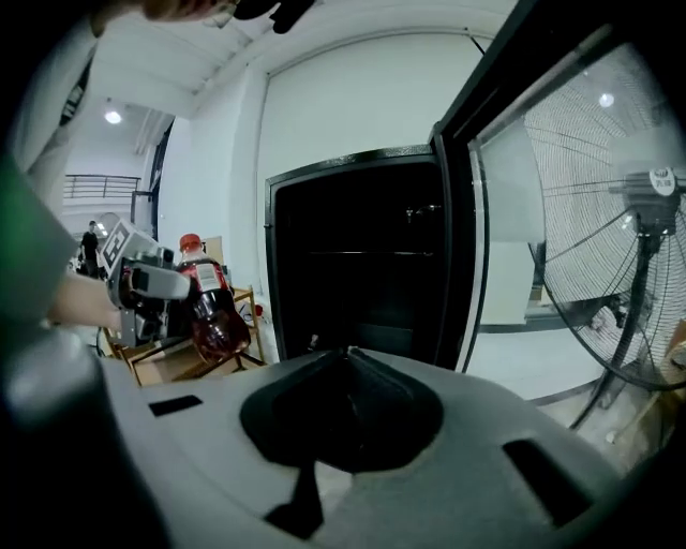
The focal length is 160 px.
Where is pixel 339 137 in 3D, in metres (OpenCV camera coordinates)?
(-0.029, -0.794, 0.801)

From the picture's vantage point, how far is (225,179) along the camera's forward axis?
2.968 feet

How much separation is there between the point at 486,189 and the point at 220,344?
13.31 inches

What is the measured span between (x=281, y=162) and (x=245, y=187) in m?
0.323

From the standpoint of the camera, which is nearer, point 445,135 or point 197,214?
point 445,135

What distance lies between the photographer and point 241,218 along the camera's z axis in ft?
3.337

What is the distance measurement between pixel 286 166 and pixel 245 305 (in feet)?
3.118

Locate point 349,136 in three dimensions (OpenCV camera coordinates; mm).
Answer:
(34, -780, 778)

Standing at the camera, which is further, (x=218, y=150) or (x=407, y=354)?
(x=218, y=150)

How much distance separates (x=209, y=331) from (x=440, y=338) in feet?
0.898

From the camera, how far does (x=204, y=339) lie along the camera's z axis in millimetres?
132

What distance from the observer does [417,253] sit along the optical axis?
301 millimetres

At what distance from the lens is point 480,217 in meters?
0.144

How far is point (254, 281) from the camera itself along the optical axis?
1.151 metres

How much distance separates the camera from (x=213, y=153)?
94.9cm

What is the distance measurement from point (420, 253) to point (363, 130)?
89.0 centimetres

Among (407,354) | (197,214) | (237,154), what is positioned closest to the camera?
(407,354)

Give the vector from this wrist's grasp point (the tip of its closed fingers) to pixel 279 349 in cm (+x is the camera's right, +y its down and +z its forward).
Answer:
(-16.1, 14.9, 27.1)

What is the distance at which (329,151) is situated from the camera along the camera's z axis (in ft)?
2.744

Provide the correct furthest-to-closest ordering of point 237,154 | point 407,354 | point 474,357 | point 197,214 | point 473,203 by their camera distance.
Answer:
point 197,214, point 237,154, point 474,357, point 407,354, point 473,203

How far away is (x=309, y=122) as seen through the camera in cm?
85.1

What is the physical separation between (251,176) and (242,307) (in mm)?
969

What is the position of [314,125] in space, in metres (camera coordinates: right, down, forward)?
(-0.194, -0.954, 0.841)

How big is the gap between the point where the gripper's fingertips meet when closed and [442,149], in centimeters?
25.3

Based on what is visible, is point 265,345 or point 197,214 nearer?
point 265,345

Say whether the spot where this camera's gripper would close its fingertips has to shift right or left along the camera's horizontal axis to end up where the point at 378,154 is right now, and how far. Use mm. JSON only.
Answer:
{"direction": "right", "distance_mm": 65}

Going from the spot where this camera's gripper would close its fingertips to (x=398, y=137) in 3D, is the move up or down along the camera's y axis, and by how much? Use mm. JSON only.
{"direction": "up", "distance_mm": 762}
